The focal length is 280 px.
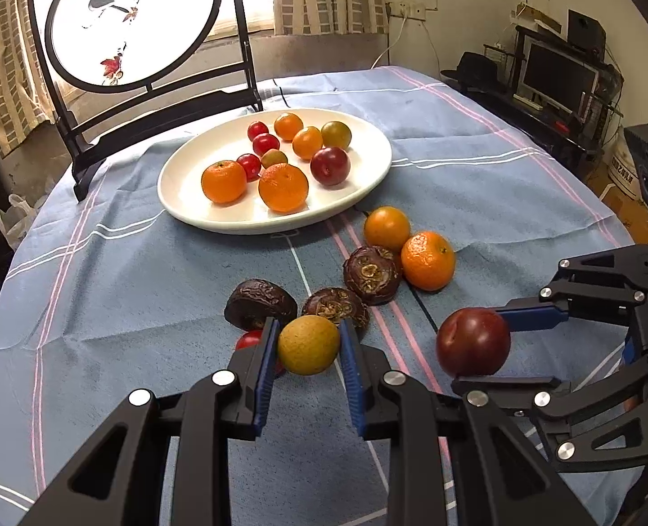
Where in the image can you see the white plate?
(370, 178)

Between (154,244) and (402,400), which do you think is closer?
(402,400)

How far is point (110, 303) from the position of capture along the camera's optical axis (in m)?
0.187

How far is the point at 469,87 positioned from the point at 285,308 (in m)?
1.341

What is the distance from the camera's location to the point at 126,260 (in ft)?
0.725

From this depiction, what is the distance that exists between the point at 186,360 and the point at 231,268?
0.083 m

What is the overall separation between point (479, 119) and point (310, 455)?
53.3 cm

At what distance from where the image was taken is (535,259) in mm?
198

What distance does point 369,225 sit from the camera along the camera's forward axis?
20.7 centimetres

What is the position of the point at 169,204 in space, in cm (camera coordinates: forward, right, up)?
(22.2, -14.1, 5.3)

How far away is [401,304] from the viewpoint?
0.190 metres

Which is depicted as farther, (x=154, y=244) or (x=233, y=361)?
(x=154, y=244)

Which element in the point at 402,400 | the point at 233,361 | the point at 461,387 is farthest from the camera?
the point at 461,387

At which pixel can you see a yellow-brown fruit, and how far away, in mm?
[308, 345], 105 mm

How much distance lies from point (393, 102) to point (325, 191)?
1.065 ft

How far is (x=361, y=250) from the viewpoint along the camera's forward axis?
0.197m

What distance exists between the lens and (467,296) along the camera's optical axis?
189 millimetres

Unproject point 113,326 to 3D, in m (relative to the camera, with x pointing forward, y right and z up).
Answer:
(0.174, -0.171, -0.053)

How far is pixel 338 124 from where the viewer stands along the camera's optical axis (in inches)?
11.59
